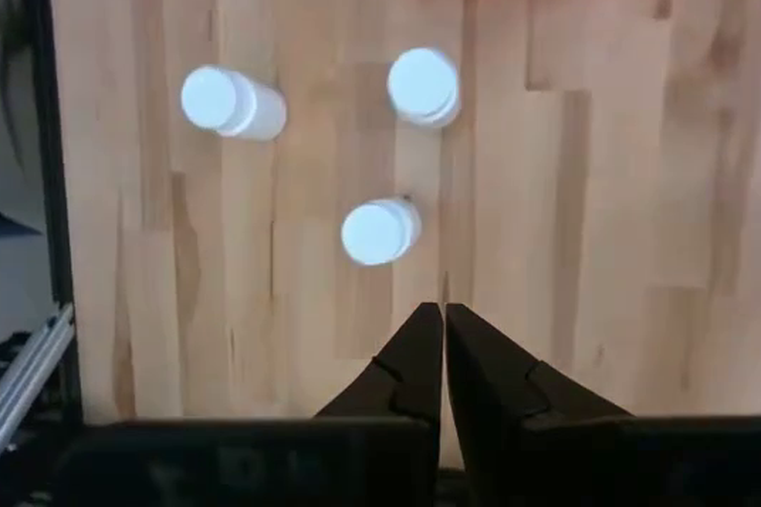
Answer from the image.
If a robot that mixes up left and right were told to grab the one on the left in this view, which of the round cap at (420,74) or the bottle at (232,107) would it grab?
Answer:
the round cap
After rotating the photo 90 degrees counterclockwise, is the bottle at (232,107) higher or lower than the round cap at (420,74)?
Answer:
lower
